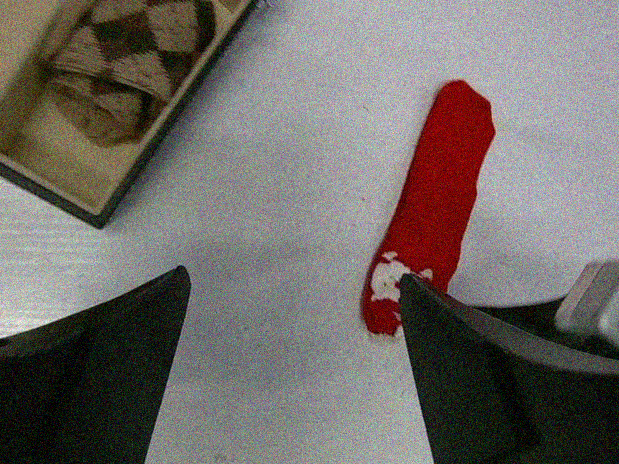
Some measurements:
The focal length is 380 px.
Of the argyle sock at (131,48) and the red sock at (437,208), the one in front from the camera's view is the argyle sock.
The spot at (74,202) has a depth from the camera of 187 mm.
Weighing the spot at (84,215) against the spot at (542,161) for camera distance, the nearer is the spot at (84,215).
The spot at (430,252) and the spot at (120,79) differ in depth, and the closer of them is the spot at (120,79).
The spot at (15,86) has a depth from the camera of 181 mm.
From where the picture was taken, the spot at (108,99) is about 193 mm away.
